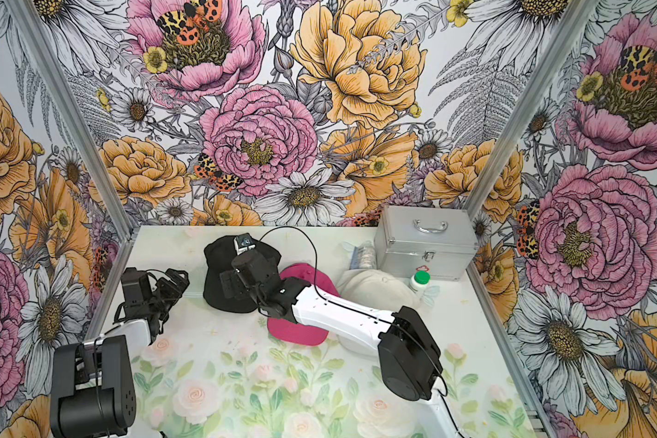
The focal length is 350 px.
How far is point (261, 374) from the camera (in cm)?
91.0
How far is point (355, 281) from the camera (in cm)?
97.6
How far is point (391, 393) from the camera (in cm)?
58.3
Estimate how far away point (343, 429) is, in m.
0.821
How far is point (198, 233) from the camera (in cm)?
124.1
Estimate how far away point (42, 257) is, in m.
0.838
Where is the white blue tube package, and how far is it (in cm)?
(364, 256), 113.5 cm
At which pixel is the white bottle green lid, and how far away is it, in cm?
(421, 279), 98.2 cm
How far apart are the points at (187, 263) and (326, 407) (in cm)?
61.4
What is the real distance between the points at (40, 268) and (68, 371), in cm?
47.1
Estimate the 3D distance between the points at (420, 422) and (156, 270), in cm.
64.0
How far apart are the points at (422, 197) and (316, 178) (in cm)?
37.5
